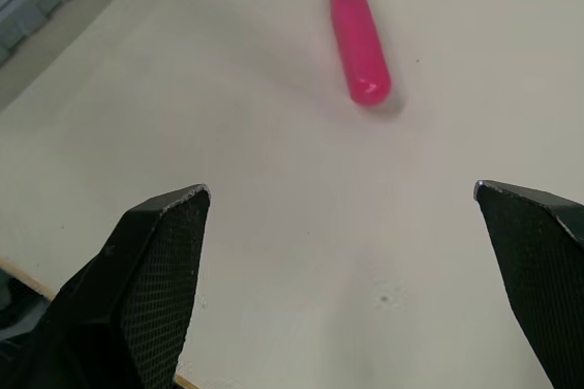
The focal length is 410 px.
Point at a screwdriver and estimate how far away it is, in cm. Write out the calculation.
Pixel: (356, 33)
Edges: (331, 14), (368, 5)
Size in the image = sqrt((368 - 331)**2 + (14 - 5)**2) = 38 px
Actual size ~ 2.0 cm
Depth = focal length * actual size / size in the image = 410 * 2.0 / 38 = 21.6 cm
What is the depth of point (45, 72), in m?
0.196
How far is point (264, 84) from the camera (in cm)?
20.9
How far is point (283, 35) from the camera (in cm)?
21.9
